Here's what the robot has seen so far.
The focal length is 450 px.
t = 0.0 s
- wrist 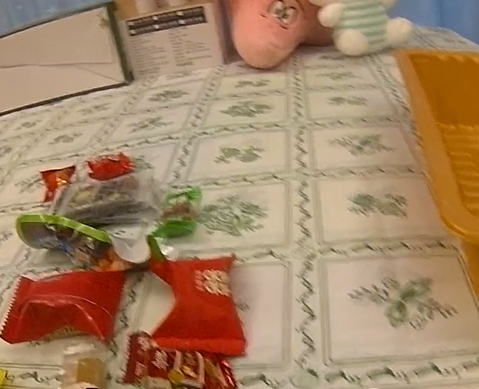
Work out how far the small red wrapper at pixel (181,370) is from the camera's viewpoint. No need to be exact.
From the look of it, the small red wrapper at pixel (181,370) is 178 millimetres from the camera.

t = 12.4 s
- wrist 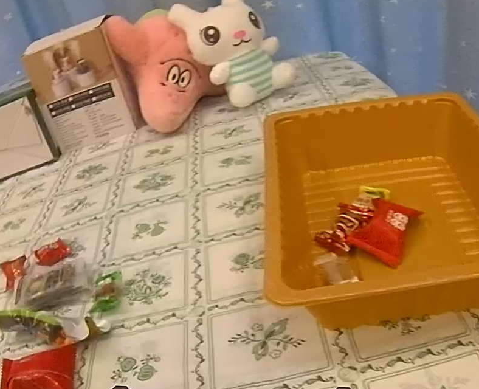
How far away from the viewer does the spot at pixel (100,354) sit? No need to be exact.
The range from the camera to the spot at pixel (100,354) is 337 millimetres.

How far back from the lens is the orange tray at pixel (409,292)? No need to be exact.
Measured from the camera, the orange tray at pixel (409,292) is 265 millimetres away.

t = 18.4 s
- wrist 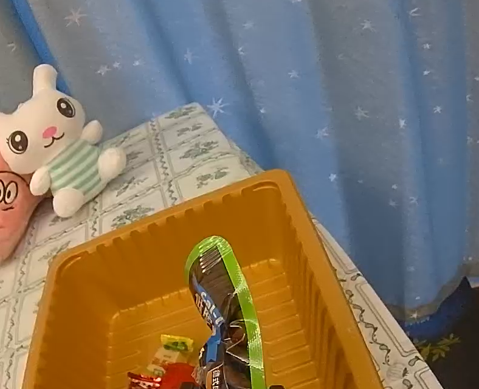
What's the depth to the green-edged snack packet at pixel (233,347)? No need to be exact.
The camera sees the green-edged snack packet at pixel (233,347) at a depth of 137 millimetres.

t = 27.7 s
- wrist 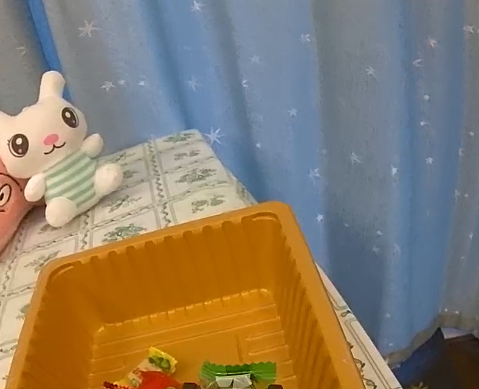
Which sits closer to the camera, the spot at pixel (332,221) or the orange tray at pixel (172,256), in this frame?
Weighing the spot at pixel (332,221) against the orange tray at pixel (172,256) for camera distance, the nearer is the orange tray at pixel (172,256).

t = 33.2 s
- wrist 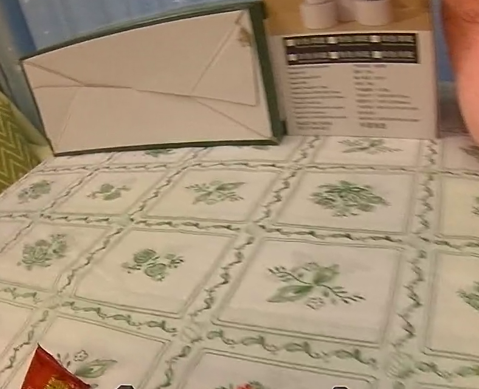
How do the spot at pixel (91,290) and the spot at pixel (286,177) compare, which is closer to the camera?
Comparing how far the spot at pixel (91,290) and the spot at pixel (286,177) are from the camera, the nearer is the spot at pixel (91,290).

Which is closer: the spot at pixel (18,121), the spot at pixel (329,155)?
Of the spot at pixel (18,121) and the spot at pixel (329,155), the one in front from the camera's view is the spot at pixel (329,155).

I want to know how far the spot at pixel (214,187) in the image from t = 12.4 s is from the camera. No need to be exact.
The spot at pixel (214,187) in the image from t = 12.4 s is at a depth of 500 millimetres.

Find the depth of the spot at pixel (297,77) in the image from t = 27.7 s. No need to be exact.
The image puts the spot at pixel (297,77) in the image from t = 27.7 s at a depth of 779 millimetres.

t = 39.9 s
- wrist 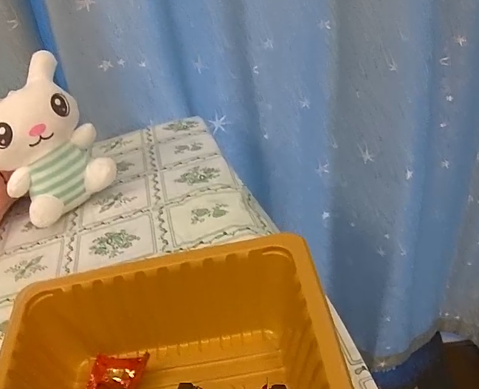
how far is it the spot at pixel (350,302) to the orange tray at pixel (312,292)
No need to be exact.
Measured in 3D, the distance from the spot at pixel (350,302) to the orange tray at pixel (312,292) is 753 millimetres.

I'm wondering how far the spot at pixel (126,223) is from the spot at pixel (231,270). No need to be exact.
Going straight from the spot at pixel (231,270) to the spot at pixel (126,223) covers 197 millimetres.

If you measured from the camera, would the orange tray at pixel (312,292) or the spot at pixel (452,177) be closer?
Of the orange tray at pixel (312,292) and the spot at pixel (452,177), nearest the camera position is the orange tray at pixel (312,292).

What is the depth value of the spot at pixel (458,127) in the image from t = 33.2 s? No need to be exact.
Seen from the camera, the spot at pixel (458,127) in the image from t = 33.2 s lies at a depth of 360 millimetres.

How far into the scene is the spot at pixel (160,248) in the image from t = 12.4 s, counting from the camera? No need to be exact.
The spot at pixel (160,248) in the image from t = 12.4 s is at a depth of 435 millimetres.

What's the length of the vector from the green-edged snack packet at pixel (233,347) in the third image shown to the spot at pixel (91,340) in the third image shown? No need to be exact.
distance from the green-edged snack packet at pixel (233,347) in the third image shown to the spot at pixel (91,340) in the third image shown is roughly 241 millimetres

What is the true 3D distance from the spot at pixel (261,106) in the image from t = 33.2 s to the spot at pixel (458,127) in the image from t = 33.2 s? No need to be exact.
The Euclidean distance from the spot at pixel (261,106) in the image from t = 33.2 s to the spot at pixel (458,127) in the image from t = 33.2 s measures 169 millimetres.

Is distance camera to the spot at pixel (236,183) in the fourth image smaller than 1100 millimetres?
Yes.

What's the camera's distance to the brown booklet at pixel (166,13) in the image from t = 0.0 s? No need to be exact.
The brown booklet at pixel (166,13) in the image from t = 0.0 s sits 587 millimetres from the camera.

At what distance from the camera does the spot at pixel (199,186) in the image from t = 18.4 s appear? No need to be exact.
The spot at pixel (199,186) in the image from t = 18.4 s lies at roughly 500 millimetres from the camera.

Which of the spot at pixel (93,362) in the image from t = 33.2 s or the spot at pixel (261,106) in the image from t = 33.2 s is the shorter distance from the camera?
The spot at pixel (93,362) in the image from t = 33.2 s and the spot at pixel (261,106) in the image from t = 33.2 s differ in depth, and the closer of them is the spot at pixel (93,362) in the image from t = 33.2 s.

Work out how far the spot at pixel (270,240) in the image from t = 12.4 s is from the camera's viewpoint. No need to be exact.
From the lens, the spot at pixel (270,240) in the image from t = 12.4 s is about 309 millimetres away.

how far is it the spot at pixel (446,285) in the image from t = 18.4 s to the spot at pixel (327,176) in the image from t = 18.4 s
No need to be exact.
distance from the spot at pixel (446,285) in the image from t = 18.4 s to the spot at pixel (327,176) in the image from t = 18.4 s is roughly 492 millimetres

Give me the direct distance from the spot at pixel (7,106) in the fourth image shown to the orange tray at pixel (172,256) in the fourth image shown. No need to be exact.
The vector from the spot at pixel (7,106) in the fourth image shown to the orange tray at pixel (172,256) in the fourth image shown has a length of 506 millimetres.

